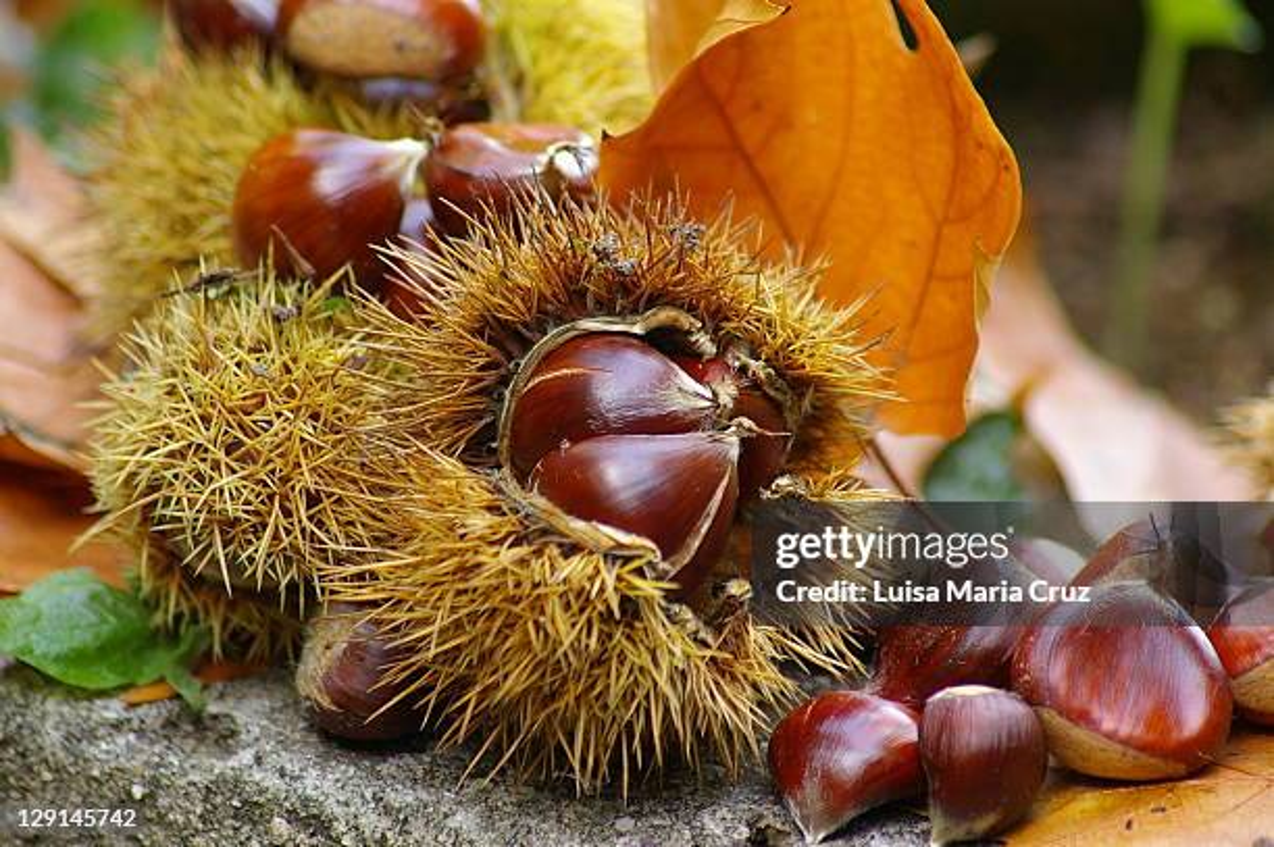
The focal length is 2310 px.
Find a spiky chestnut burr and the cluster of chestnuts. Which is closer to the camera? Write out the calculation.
Spiky chestnut burr: pixel (565, 573), depth ≈ 31.3 cm
Cluster of chestnuts: pixel (396, 190), depth ≈ 37.7 cm
Compare the depths: 31.3 < 37.7
Answer: spiky chestnut burr
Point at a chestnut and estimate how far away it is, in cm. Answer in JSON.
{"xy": [1125, 685], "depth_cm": 33.0}
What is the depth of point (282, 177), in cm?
37.9
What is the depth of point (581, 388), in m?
0.328
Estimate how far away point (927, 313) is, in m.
0.385
